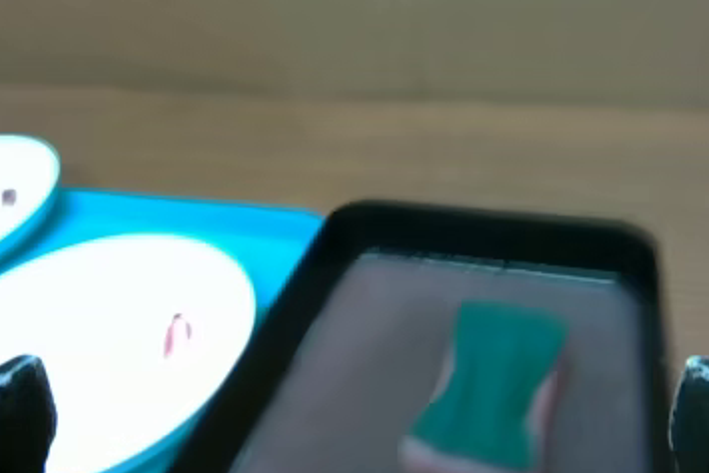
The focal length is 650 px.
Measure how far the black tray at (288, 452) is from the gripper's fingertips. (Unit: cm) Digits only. 22.4
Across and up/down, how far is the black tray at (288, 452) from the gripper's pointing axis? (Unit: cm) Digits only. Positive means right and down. [-3.3, 17.3]
